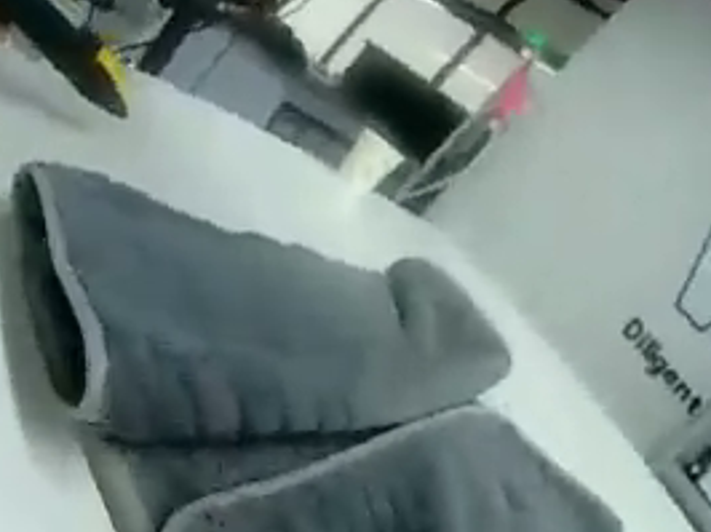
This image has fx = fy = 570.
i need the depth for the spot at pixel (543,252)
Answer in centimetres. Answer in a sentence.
In this image, the depth of the spot at pixel (543,252) is roughly 269.7 centimetres.
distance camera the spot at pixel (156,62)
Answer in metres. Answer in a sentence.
From the lens, the spot at pixel (156,62) is about 0.664 metres away.
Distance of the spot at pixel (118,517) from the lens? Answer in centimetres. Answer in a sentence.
The distance from the camera to the spot at pixel (118,517) is 13.8 centimetres.
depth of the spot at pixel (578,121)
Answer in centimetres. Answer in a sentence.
The spot at pixel (578,121) sits 266.1 centimetres from the camera.
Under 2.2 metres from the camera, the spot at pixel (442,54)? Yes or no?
no
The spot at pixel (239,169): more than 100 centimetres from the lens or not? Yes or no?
no
